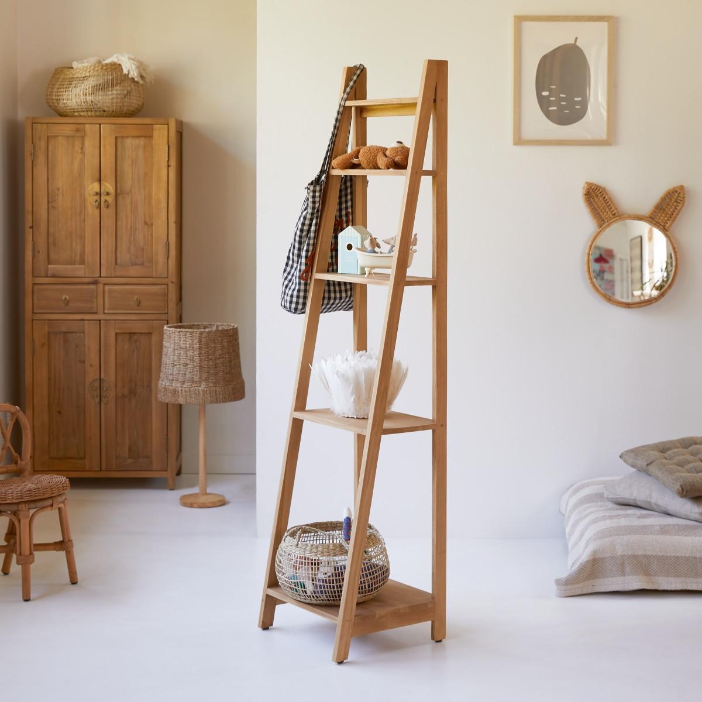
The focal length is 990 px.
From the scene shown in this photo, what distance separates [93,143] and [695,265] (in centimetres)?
283

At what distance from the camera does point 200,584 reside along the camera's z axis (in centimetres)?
359

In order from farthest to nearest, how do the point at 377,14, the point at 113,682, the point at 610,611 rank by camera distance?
the point at 377,14
the point at 610,611
the point at 113,682

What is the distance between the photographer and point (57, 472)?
4953 mm

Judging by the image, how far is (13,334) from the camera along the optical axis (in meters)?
5.13

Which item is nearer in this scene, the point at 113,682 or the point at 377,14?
the point at 113,682

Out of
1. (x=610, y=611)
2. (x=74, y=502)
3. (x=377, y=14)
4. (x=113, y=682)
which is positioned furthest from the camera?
(x=74, y=502)

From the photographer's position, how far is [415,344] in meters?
4.17

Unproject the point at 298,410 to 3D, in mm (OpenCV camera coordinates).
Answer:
(-166, 189, 3115)

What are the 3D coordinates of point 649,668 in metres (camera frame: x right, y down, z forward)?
(0.87, 0.92, 2.88)

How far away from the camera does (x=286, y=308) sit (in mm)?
3180

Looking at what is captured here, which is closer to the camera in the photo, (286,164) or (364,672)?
(364,672)

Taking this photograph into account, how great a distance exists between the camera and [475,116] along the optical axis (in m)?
4.06

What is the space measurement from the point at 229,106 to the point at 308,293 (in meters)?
2.40

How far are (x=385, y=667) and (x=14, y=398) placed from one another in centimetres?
306

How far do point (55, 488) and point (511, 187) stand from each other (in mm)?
2149

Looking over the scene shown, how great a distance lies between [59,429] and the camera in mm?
4949

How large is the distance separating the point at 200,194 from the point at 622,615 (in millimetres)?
3116

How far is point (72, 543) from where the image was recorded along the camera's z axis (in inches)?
141

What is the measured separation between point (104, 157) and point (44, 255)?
1.87 feet

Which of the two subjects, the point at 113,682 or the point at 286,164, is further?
the point at 286,164

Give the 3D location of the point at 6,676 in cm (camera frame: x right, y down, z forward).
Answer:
(-97, 91, 278)

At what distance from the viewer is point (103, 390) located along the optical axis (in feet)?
16.2
